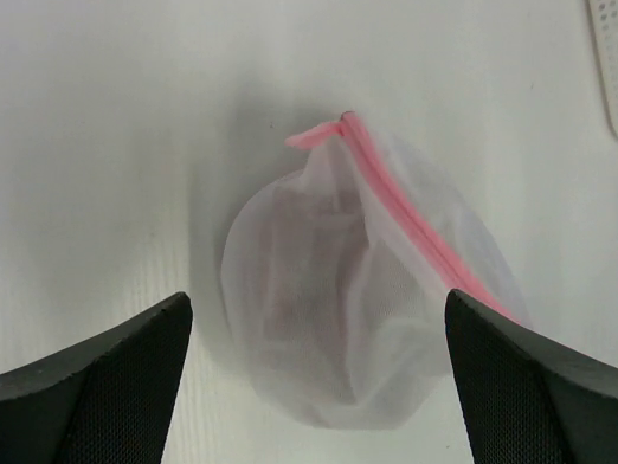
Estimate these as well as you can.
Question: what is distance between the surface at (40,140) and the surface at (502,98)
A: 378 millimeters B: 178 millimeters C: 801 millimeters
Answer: A: 378 millimeters

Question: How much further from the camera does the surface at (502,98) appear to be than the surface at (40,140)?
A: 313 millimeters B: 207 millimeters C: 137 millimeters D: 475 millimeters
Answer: B: 207 millimeters

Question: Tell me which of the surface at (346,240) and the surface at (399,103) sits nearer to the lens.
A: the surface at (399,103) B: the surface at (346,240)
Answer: B: the surface at (346,240)

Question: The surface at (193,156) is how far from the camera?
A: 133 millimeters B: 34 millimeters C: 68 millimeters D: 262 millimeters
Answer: D: 262 millimeters

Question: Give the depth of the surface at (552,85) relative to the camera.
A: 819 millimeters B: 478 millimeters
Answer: B: 478 millimeters

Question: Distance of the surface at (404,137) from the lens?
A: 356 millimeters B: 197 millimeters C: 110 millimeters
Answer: A: 356 millimeters

